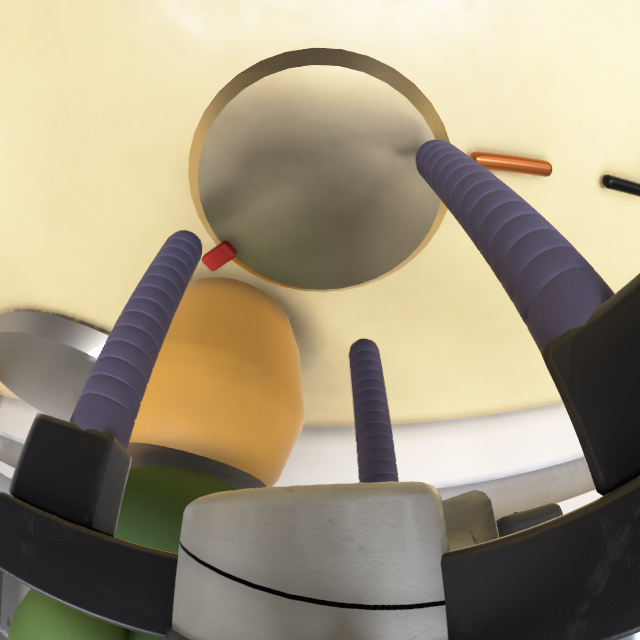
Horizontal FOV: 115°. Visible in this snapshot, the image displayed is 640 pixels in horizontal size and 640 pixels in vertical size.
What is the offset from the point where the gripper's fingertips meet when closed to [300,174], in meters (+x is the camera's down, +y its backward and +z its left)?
(-0.034, 0.010, 0.011)

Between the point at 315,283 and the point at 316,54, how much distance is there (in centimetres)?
11.2

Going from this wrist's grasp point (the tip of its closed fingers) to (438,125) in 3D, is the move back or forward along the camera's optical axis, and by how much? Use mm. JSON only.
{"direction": "back", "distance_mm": 25}

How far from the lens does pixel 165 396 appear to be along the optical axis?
0.217 meters

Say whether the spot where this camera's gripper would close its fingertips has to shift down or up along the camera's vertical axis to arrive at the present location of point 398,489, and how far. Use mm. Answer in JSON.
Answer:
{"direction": "down", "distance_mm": 52}

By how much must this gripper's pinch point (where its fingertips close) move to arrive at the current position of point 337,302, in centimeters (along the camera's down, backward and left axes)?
(0.9, -22.3, -1.7)

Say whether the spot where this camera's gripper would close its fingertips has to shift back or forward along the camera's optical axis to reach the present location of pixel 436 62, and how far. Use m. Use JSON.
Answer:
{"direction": "forward", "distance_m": 0.044}

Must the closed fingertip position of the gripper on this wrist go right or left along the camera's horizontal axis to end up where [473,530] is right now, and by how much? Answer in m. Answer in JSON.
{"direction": "right", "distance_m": 0.026}

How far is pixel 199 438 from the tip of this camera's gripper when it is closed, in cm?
16.4

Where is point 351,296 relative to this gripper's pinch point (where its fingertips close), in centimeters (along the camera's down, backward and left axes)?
(0.2, -21.7, -3.2)

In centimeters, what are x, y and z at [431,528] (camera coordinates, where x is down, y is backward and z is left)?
(2.8, -3.5, -1.5)

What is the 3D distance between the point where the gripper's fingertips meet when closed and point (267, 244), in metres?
0.033

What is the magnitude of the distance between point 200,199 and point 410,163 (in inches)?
3.79

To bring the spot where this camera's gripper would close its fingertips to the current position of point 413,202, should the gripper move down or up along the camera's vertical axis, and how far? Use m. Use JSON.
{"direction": "up", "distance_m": 0.025}

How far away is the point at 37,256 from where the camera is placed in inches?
12.24

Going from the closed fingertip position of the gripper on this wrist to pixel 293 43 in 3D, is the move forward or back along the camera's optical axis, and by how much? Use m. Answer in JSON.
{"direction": "forward", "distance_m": 0.041}

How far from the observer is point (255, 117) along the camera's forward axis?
11.0cm

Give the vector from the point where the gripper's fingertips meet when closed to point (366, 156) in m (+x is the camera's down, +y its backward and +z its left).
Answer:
(-0.040, 0.017, -0.017)

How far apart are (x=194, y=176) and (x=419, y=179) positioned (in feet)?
0.334

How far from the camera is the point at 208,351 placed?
240 mm
